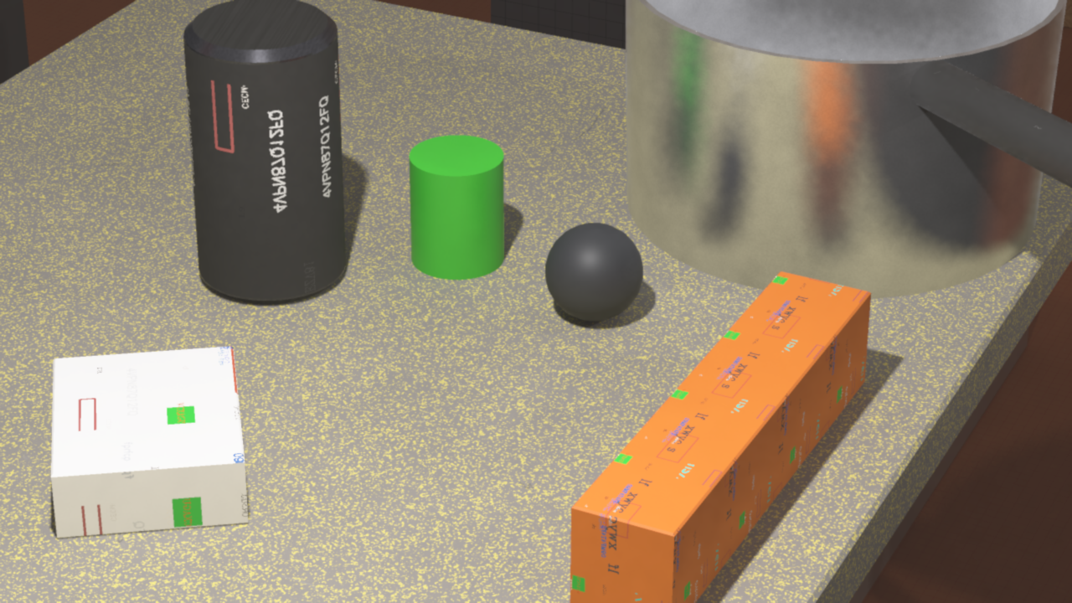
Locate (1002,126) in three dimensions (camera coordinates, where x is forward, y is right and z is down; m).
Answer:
(1.036, 0.184, -0.069)

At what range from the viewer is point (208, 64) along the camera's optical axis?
43.61 inches

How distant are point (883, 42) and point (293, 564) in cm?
47.6

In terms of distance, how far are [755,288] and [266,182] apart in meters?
0.223

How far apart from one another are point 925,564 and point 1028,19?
1449mm

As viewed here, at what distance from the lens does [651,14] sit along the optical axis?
1.158 m

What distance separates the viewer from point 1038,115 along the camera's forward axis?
1022mm

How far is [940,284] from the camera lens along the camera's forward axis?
1174mm

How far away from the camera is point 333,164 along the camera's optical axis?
114.5 cm

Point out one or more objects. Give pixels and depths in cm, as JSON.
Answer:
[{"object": "box", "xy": [146, 442], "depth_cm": 100.5}, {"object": "can", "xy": [266, 149], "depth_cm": 112.0}]

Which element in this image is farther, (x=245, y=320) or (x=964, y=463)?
(x=964, y=463)

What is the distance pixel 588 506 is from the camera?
941 millimetres

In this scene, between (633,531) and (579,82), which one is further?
(579,82)

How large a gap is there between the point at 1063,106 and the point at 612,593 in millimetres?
2745

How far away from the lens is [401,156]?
50.89 inches

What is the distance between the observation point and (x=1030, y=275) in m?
1.189

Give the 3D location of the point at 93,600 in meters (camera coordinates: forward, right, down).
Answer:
(0.965, -0.163, 0.110)

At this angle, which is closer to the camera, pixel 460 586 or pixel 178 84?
pixel 460 586
